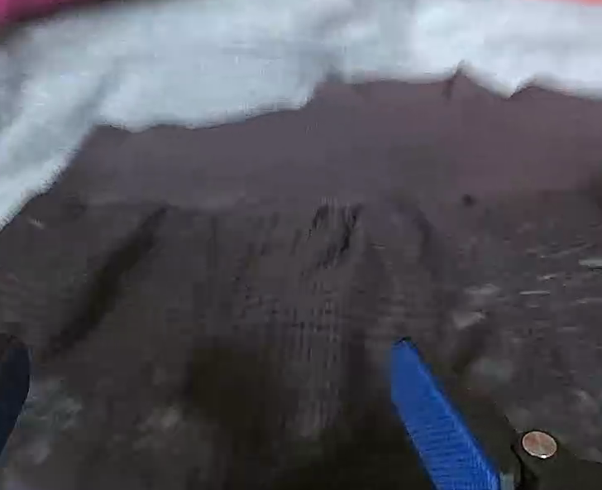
How far off is the surface at <561, 333> from whoever took this picture (cm)? The camera is 15.6 cm from the surface at <561, 333>.
How far off is the surface at <11, 309> from whoever took this picture (cm)? The camera is 17.3 cm from the surface at <11, 309>.
How far off is the surface at <191, 349> from whoever took this picture (cm)? The camera is 16.1 cm from the surface at <191, 349>.
How far off is the surface at <589, 8> from whoever took this picture (cm)? The camera is 37.1 cm from the surface at <589, 8>.
How far off is the surface at <516, 180> from whoever took this picture (cm)? The camera is 20.7 cm from the surface at <516, 180>.
How far off is the surface at <247, 176> from whoever took this picture (cm)? The camera is 22.4 cm from the surface at <247, 176>.
Give the depth of the surface at <325, 434> relative to the camera. (in cm) About 14.0 cm.
I want to know how far the surface at <191, 349> is from the surface at <247, 176>. (in cm) Close to 9.1 cm.
